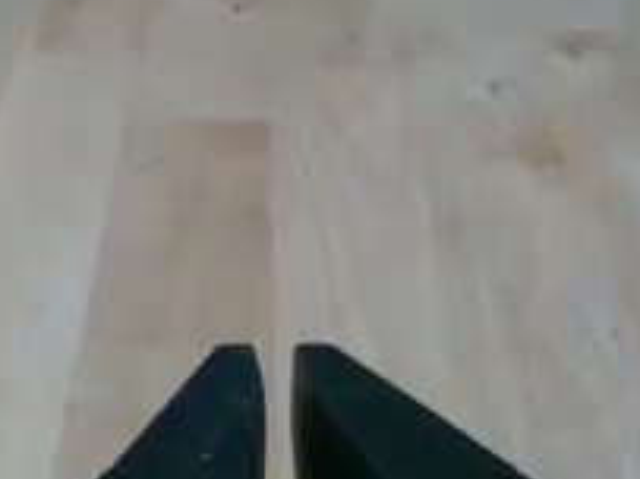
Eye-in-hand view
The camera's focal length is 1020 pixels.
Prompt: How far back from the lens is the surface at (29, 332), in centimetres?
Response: About 24.8 cm

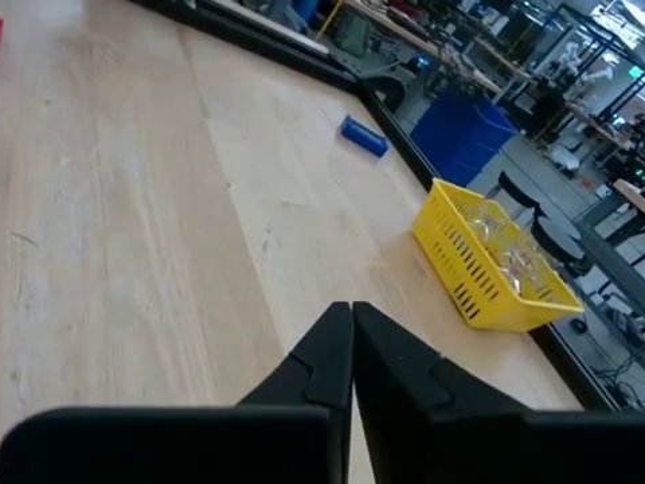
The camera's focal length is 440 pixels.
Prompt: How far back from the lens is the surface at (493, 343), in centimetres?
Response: About 39.3 cm

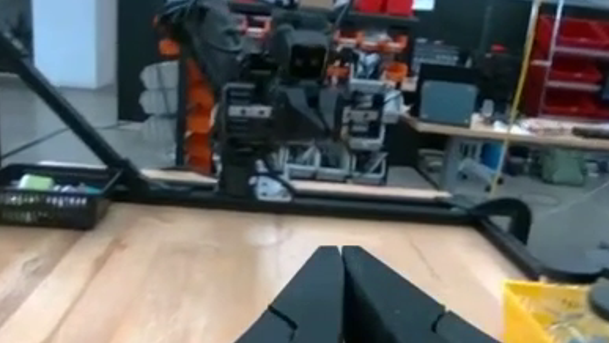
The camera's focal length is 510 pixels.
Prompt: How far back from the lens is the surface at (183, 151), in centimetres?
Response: About 244.4 cm

